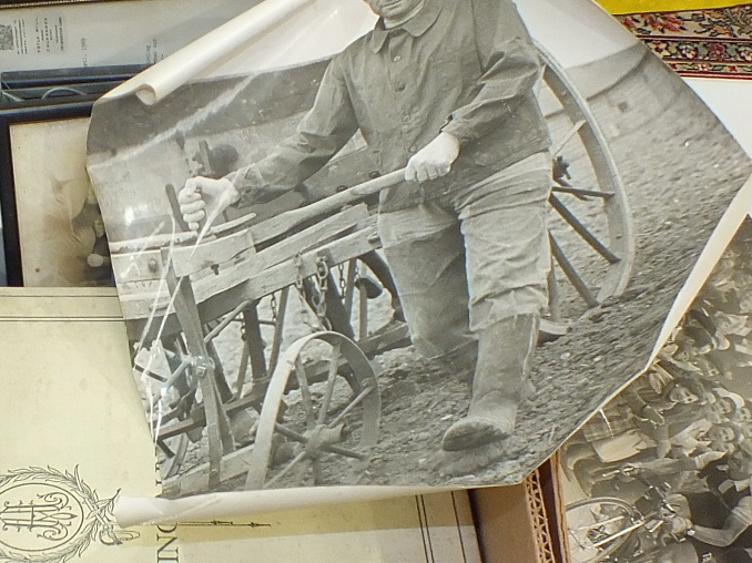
Input: how far away is the cream covered booklet from the camera in this shot
A rough figure will do.
Output: 32 inches
